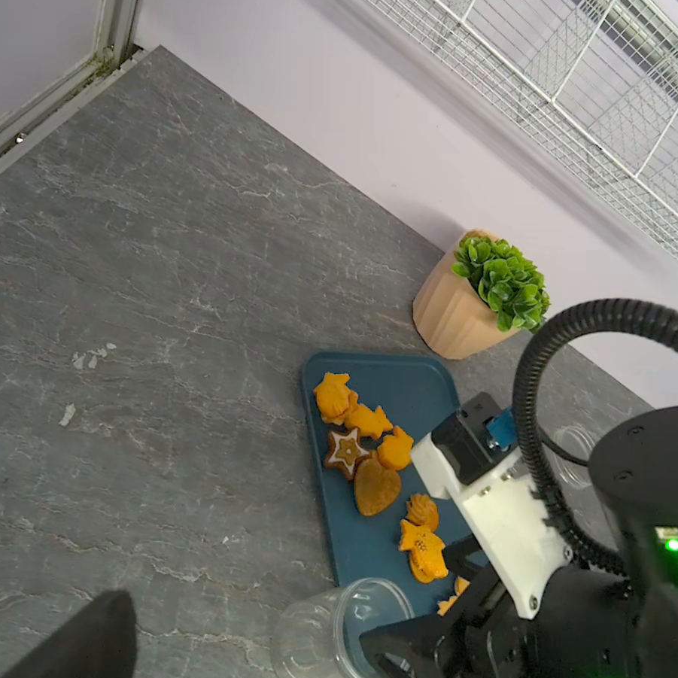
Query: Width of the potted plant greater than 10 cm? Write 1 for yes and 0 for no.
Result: 1
